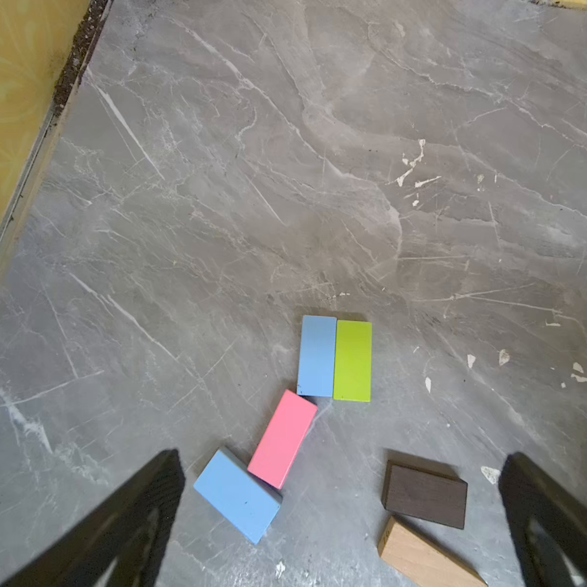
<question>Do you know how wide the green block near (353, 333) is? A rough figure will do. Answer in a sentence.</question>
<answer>I'd say 29 millimetres.</answer>
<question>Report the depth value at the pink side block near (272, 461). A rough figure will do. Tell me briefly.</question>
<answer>Depth: 245 millimetres.</answer>
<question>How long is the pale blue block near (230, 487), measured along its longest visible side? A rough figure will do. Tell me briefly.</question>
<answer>60 millimetres, roughly.</answer>
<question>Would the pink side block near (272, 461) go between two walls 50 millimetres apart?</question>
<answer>yes</answer>
